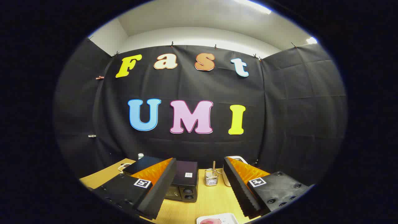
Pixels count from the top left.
Say which is nearer to the lens: the spot at pixel x=237, y=120 or the toaster oven at x=183, y=183. Use a full sentence.
=> In the depth comparison of the spot at pixel x=237, y=120 and the toaster oven at x=183, y=183, the closer one is the toaster oven at x=183, y=183.
Given the spot at pixel x=144, y=110 and the spot at pixel x=244, y=90, return the one farther from the camera. Use a full sentence.
=> Between the spot at pixel x=144, y=110 and the spot at pixel x=244, y=90, the greater distance from the camera belongs to the spot at pixel x=244, y=90.
how far the spot at pixel x=244, y=90 from the toaster oven at x=183, y=183
Report lengths in cm. Use a full sentence.
=> Taking depth into account, the spot at pixel x=244, y=90 and the toaster oven at x=183, y=183 are 102.0 centimetres apart.
Between the spot at pixel x=265, y=83 and the spot at pixel x=144, y=110, how far is it? Report lengths in cm. Use a full sentence.
=> The straight-line distance between the spot at pixel x=144, y=110 and the spot at pixel x=265, y=83 is 130.1 centimetres.
